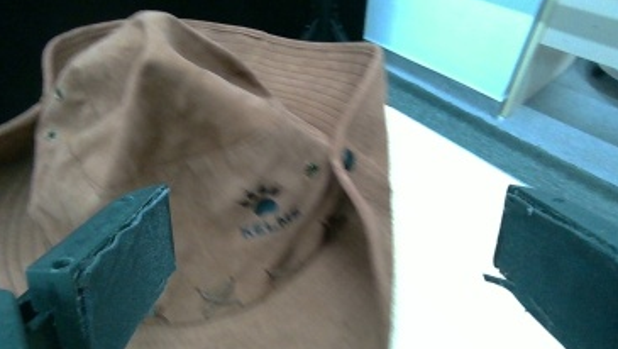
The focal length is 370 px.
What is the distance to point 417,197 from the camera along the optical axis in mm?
493

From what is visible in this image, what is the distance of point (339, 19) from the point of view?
1575mm

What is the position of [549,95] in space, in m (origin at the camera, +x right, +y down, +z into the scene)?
(1.052, -0.345, 1.620)

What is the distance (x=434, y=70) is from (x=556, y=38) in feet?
1.54

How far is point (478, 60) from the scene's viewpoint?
1.47 m

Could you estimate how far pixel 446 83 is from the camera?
5.337 ft

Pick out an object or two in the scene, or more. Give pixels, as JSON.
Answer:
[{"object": "hat", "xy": [224, 183]}]

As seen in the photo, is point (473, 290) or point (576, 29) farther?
point (576, 29)

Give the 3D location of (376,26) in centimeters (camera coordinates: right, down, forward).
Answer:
(31.2, -68.5, 170.4)

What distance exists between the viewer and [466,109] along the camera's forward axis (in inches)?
61.99

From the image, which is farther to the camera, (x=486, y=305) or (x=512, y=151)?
(x=512, y=151)

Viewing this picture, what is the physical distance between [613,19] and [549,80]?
53.3cm

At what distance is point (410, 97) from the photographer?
5.544 feet

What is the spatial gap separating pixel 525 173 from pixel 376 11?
93.1cm

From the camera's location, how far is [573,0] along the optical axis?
1.18 m

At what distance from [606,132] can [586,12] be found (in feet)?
1.74

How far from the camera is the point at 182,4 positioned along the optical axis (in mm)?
1222

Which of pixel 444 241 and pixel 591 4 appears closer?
pixel 444 241
